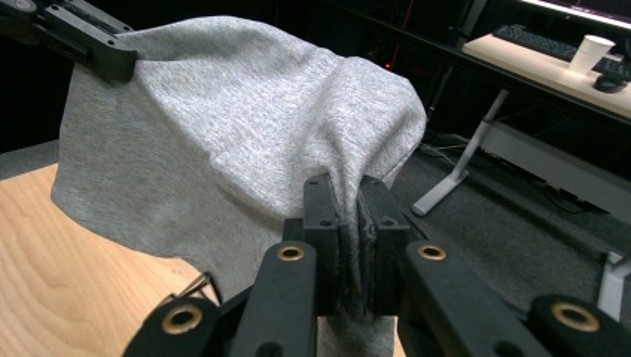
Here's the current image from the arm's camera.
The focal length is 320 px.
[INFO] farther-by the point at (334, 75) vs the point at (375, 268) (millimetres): 91
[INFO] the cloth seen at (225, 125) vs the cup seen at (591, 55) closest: cloth
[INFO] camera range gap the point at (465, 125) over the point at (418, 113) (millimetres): 1767
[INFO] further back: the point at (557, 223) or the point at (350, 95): point at (557, 223)
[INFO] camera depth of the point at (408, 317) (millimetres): 74
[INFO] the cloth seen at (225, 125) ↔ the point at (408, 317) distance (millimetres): 130
